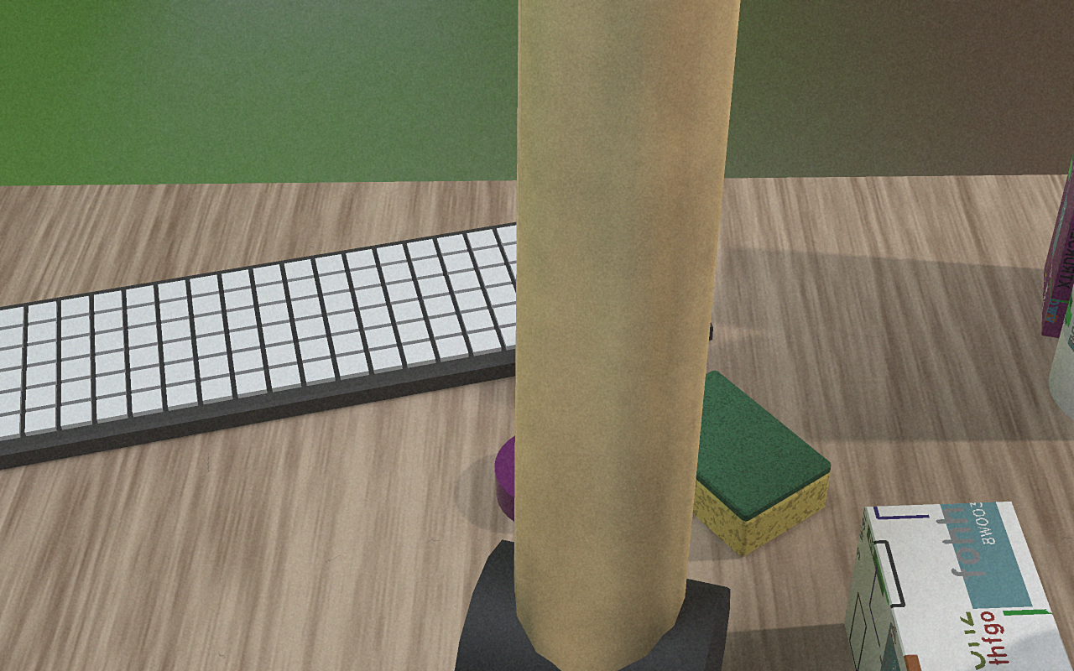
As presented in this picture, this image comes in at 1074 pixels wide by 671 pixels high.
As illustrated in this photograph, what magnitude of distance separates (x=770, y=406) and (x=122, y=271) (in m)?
0.41

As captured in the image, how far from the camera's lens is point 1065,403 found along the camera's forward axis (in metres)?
0.81

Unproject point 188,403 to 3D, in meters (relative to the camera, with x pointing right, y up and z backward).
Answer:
(-0.191, -0.037, -0.811)

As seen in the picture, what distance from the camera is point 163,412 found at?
810 millimetres

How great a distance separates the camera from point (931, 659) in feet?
1.93

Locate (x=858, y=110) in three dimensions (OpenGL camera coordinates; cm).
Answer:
(50.0, 35.0, -229.6)

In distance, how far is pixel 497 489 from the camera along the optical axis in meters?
0.76

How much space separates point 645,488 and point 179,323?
44.8cm

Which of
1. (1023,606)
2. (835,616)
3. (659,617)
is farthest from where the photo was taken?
(835,616)

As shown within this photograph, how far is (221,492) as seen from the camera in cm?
78.2

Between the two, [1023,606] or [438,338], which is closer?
[1023,606]

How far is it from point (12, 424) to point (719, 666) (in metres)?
0.42

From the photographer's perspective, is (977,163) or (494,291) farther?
(977,163)

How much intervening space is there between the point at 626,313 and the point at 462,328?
16.26 inches

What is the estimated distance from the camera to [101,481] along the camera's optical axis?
791mm

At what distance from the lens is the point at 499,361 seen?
835 millimetres

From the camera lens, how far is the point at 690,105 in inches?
16.46
